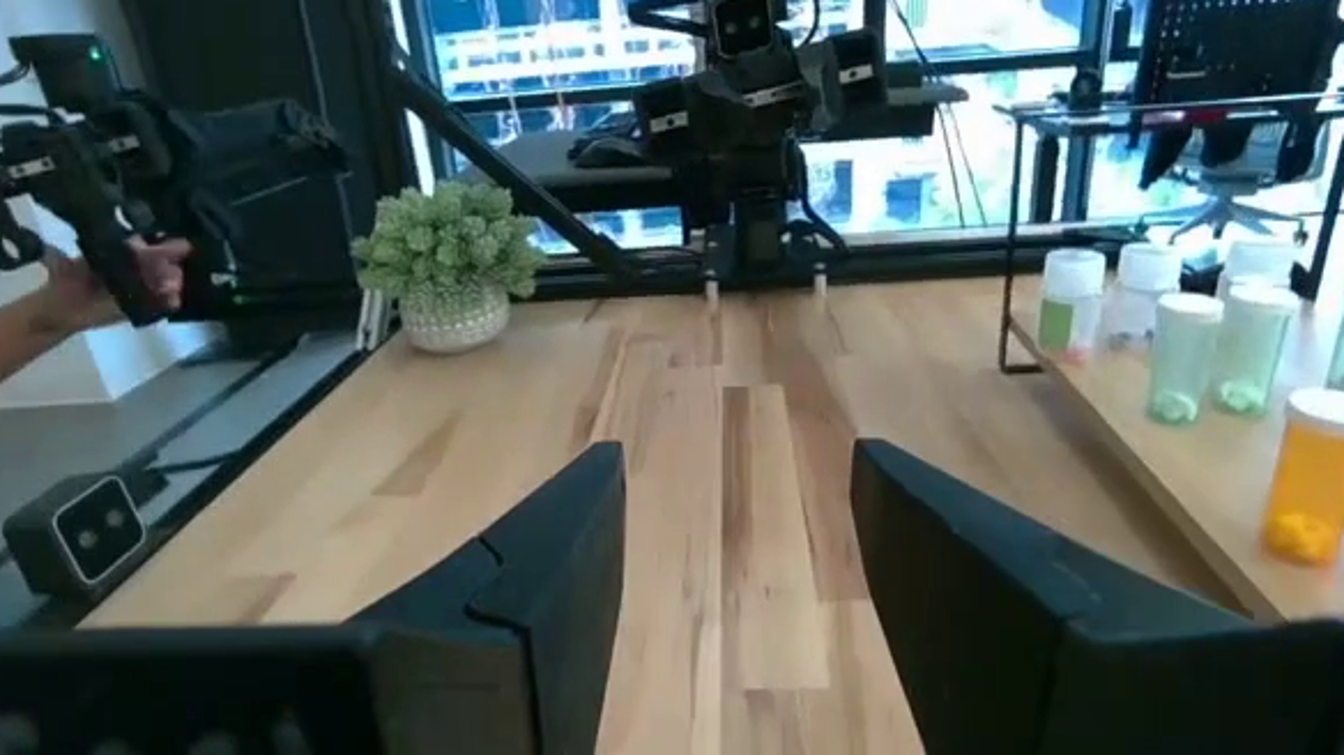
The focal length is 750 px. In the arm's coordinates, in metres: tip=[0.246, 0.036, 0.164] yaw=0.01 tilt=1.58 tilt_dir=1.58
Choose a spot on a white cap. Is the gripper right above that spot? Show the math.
White cap: at (1333, 410)
Where the gripper would land: below the picture
Offset right in the picture ≈ 0.211 m
Offset up in the picture ≈ 0.136 m
Picture right, in the arm's axes = (cos(yaw), sin(yaw)) = (cos(0.01), sin(0.01)) = (1.000, 0.010)
Picture up, in the arm's axes = (-sin(yaw), cos(yaw)) = (-0.010, 1.000)
Move = offset right · picture right + offset up · picture up = 0.211 · (1.000, 0.010) + 0.136 · (-0.010, 1.000) = (0.210, 0.138) m
Goal = tip + move = (0.246, 0.036) + (0.210, 0.138) = (0.456, 0.174) m
Length of the move = √(0.210² + 0.138²) = 0.251 m
Lined up (within 0.02 m)? 0.251 ≥ 0.02, so no
